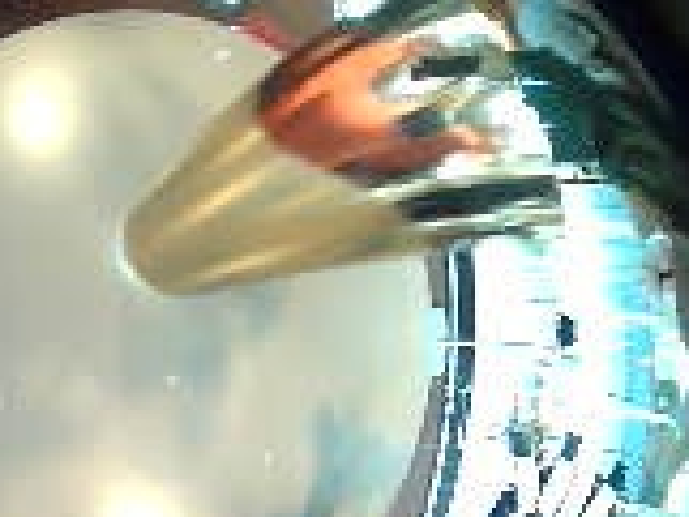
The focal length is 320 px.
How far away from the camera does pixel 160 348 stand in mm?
244

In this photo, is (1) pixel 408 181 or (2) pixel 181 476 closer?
(1) pixel 408 181

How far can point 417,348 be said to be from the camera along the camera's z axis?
671mm

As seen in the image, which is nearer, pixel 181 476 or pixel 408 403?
pixel 181 476

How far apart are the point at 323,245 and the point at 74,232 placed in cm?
20.2

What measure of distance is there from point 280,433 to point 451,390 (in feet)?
10.21

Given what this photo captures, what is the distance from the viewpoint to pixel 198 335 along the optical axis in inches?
11.06

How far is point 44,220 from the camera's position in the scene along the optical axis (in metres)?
0.19

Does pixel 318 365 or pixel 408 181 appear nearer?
pixel 408 181

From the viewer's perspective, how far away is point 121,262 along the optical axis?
0.768 ft

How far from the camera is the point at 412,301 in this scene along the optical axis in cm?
67.5

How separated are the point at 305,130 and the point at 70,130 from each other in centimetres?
24.6

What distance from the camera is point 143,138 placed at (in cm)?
28.3

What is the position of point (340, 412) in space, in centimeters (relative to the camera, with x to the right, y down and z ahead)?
(0.6, 21.2, 44.3)

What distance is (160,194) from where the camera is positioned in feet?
0.61

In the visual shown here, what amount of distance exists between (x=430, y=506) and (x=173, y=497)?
11.290ft

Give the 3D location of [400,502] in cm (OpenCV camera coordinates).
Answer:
(66.2, 187.2, 232.3)

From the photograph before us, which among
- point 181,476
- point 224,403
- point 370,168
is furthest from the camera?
point 224,403

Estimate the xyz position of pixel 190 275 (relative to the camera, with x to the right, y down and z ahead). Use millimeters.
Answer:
(-102, 7, 208)

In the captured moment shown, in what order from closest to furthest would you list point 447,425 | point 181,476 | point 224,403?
point 181,476 < point 224,403 < point 447,425

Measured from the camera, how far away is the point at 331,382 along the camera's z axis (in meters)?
0.44

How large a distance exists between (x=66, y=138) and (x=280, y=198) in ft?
0.74

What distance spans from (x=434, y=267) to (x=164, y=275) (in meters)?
3.10
